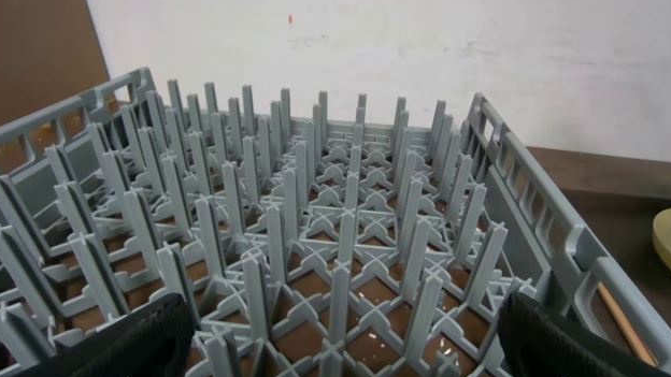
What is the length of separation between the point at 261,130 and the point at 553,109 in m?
0.450

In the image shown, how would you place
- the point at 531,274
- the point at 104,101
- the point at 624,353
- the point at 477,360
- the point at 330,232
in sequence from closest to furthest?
the point at 624,353, the point at 477,360, the point at 531,274, the point at 330,232, the point at 104,101

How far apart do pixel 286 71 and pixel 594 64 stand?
46.6cm

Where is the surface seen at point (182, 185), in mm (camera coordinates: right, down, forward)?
(-140, -3, 320)

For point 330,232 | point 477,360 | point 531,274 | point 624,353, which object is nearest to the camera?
point 624,353

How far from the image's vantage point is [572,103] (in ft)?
1.738

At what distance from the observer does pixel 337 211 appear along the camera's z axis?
0.367 metres

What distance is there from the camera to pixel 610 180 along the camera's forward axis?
490 mm

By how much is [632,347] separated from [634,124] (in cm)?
41.9

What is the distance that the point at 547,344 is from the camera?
7.3 centimetres

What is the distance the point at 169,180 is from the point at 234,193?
5.9 centimetres

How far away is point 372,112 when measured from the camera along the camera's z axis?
0.591m

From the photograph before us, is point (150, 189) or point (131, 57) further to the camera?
point (131, 57)

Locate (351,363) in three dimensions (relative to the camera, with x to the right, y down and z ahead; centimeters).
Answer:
(1.0, 11.6, 22.9)

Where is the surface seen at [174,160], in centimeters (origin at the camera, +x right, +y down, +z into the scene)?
(-13.9, -2.4, 30.3)

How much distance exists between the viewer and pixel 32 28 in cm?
50.1

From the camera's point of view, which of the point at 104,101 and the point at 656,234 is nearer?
the point at 656,234

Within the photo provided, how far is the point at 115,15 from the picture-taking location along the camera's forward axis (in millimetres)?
583

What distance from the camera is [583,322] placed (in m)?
0.212

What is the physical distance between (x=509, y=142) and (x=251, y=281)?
0.937 ft

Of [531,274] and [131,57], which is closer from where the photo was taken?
[531,274]

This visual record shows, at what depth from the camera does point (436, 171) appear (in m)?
0.453

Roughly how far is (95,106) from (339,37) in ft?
1.133
